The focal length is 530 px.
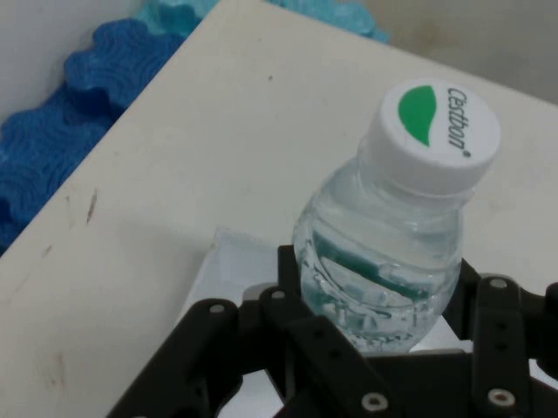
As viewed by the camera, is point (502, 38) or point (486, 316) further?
point (502, 38)

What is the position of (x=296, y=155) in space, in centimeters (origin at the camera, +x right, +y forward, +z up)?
(1.4, 46.0, 4.6)

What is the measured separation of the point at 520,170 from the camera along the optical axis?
18.28 inches

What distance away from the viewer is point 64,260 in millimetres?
397

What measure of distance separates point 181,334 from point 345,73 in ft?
1.41

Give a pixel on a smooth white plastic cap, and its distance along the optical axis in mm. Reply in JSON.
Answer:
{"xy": [433, 132], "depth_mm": 133}

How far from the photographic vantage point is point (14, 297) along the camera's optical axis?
1.247 ft

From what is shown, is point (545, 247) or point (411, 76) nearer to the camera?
point (545, 247)

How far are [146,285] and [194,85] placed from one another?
205 millimetres

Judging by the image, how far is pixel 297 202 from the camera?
1.425ft

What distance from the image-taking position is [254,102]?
0.49 metres

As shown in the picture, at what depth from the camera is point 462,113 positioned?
13.7cm

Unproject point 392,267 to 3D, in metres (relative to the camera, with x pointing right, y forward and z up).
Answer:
(0.033, 0.153, -0.017)

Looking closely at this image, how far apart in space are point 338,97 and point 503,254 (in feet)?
0.66

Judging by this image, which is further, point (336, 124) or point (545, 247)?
point (336, 124)

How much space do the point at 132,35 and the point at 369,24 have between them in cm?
35.1

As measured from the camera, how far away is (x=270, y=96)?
1.625 ft

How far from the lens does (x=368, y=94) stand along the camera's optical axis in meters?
0.50
